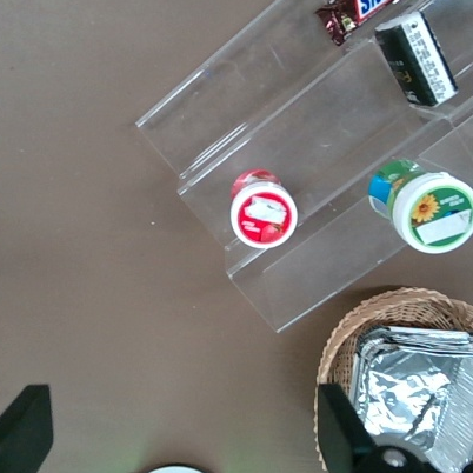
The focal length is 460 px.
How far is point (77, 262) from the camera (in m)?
0.575
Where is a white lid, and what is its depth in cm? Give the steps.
Pixel: (262, 210)
Edge pixels: (231, 214), (297, 214)
Size in pixels = 297 - 231 = 66 px
Real size ~ 5.4 cm
Distance from the camera = focal length * real size / size in pixels = 460 * 5.4 / 66 = 37.6 cm
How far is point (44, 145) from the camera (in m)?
0.529
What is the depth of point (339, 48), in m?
0.490
